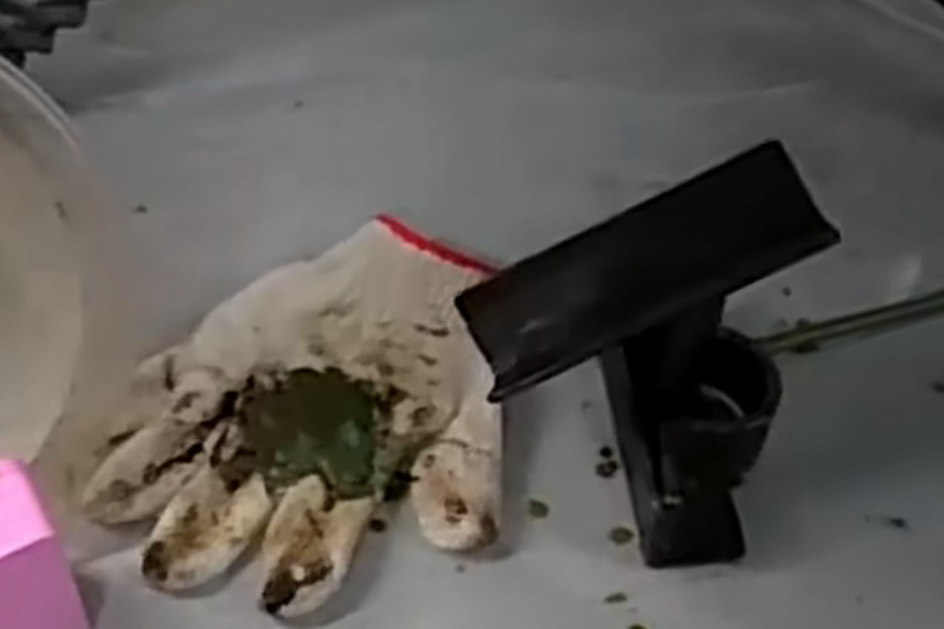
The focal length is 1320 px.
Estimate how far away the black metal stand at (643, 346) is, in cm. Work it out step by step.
Endpoints: (490, 397), (837, 228)
True size ≈ 14.3 cm
Size in the image = √((837 - 490)² + (397 - 228)²) = 386 px
Depth = focal length · true size / size in the image = 1320 · 14.3 / 386 = 48.9 cm
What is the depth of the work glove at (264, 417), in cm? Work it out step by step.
Endpoints: (79, 494), (502, 494)
True size ≈ 17.1 cm
Size in the image = 502 - 79 = 423 px
Depth = focal length · true size / size in the image = 1320 · 17.1 / 423 = 53.4 cm
